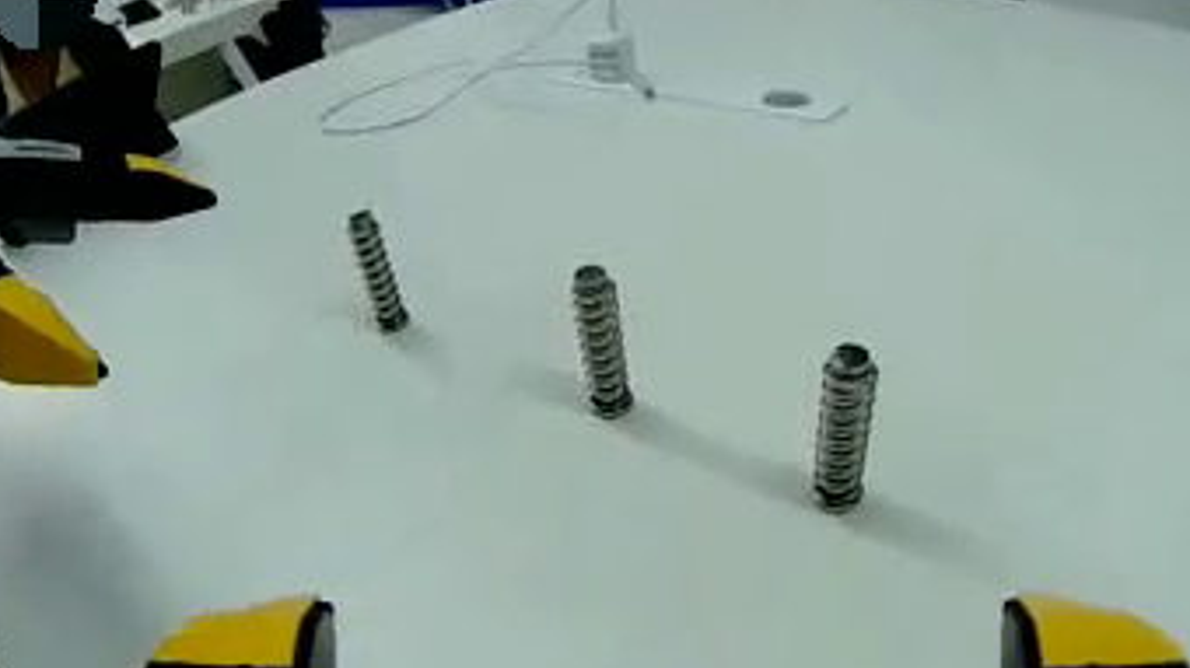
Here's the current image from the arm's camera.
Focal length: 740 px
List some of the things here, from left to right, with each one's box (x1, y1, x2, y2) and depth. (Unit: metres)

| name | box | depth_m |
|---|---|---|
| metal spring | [346, 210, 410, 336] | 0.327 |
| metal spring | [570, 266, 634, 420] | 0.245 |
| metal spring | [812, 343, 878, 511] | 0.201 |

